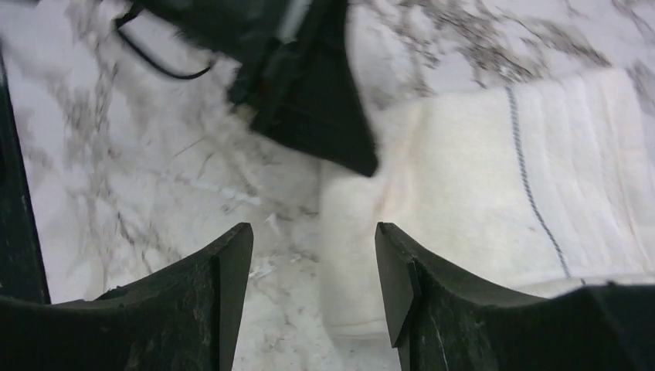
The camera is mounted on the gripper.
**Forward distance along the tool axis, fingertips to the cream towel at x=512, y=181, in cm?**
6.5

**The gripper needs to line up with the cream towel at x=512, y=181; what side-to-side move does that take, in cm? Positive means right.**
13.2

